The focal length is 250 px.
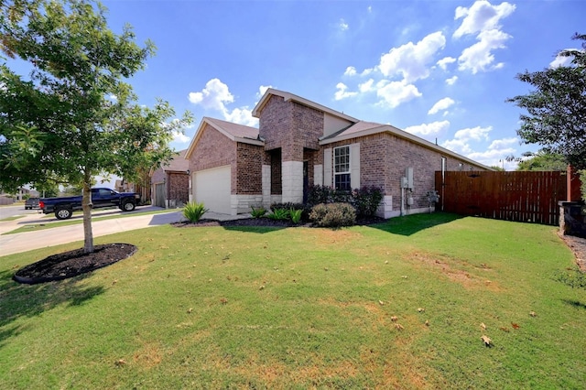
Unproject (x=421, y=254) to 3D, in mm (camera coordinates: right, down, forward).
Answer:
(2714, 1265, 5203)

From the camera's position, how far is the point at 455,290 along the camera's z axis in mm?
3586

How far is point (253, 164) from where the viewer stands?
41.2ft

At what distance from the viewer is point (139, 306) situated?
3422 mm

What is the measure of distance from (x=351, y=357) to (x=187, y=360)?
5.15 feet

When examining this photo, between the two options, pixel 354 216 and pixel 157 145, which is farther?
pixel 354 216

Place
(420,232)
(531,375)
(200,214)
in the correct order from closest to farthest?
(531,375), (420,232), (200,214)

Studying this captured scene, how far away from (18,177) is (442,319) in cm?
720

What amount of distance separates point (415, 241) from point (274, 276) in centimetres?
420

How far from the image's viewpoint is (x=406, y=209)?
36.1 ft

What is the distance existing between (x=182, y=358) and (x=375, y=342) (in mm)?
1932

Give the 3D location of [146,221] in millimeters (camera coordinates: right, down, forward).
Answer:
(-7308, 1306, 12344)

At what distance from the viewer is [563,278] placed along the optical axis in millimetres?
4012

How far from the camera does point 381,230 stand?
7918 mm

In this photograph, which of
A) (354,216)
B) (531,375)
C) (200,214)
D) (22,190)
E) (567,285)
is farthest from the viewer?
(200,214)

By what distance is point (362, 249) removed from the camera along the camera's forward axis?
225 inches

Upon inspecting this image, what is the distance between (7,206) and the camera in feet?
126

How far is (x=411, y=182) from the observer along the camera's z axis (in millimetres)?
10883

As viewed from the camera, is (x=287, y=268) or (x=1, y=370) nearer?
(x=1, y=370)

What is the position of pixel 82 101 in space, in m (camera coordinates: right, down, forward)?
(-4.13, -1.85, 4.85)

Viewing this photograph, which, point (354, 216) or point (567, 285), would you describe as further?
point (354, 216)

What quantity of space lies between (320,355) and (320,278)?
1702 mm

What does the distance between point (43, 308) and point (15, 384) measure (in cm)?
183
